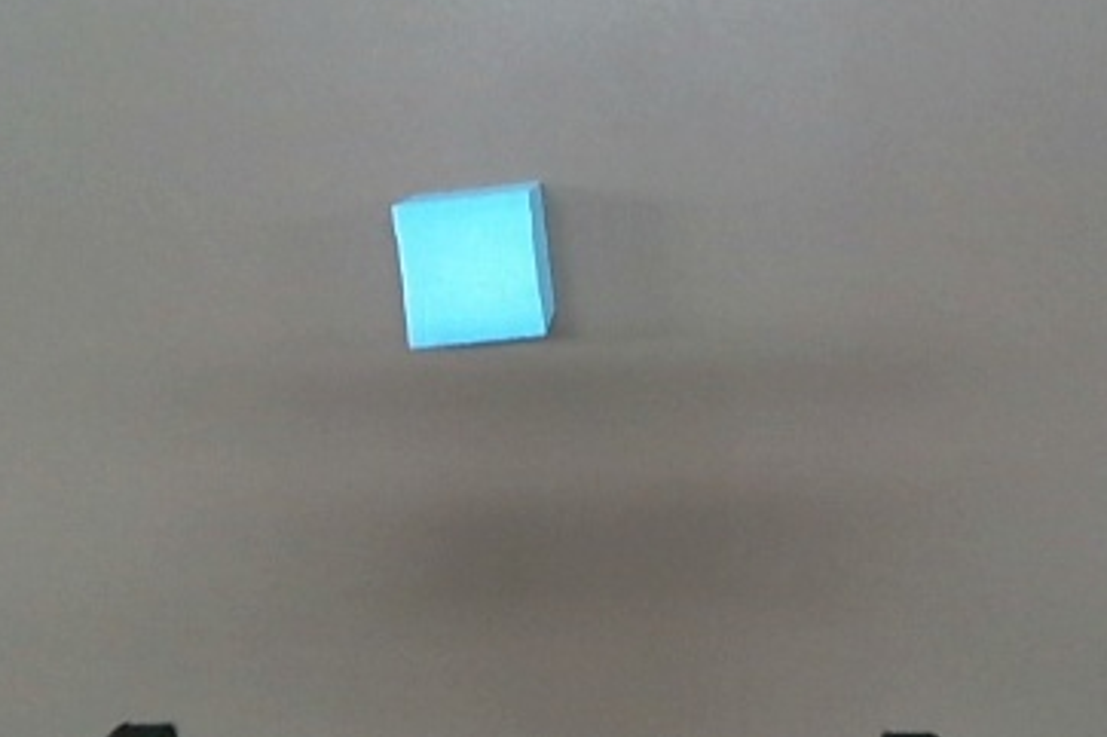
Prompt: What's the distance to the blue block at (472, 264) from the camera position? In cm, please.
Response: Estimated at 49.4 centimeters.

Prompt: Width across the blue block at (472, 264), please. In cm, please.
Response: 6.3 centimeters

